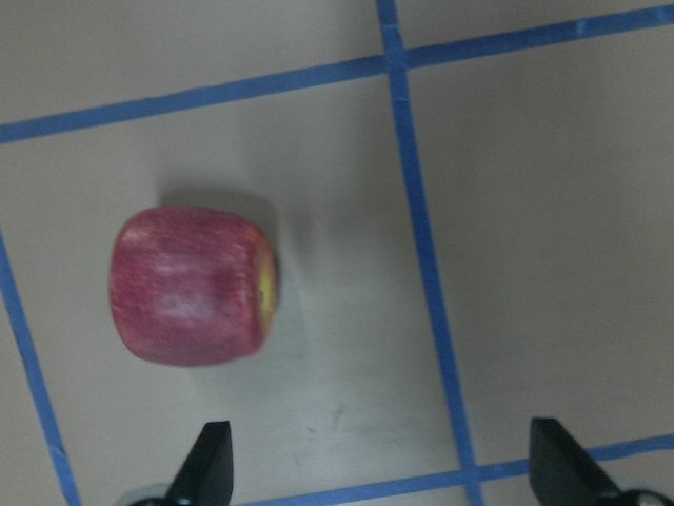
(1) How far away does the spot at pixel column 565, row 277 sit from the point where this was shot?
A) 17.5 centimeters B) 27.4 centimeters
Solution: B)
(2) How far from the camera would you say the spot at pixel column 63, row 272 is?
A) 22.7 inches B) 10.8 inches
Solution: B)
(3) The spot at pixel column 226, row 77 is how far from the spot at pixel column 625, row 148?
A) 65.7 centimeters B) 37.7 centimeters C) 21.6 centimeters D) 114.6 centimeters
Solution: C)
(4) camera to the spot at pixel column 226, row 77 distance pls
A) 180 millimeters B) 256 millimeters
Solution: B)
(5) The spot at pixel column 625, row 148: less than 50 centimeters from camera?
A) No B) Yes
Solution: B)
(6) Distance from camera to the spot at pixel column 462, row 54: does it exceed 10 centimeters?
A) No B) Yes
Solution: B)
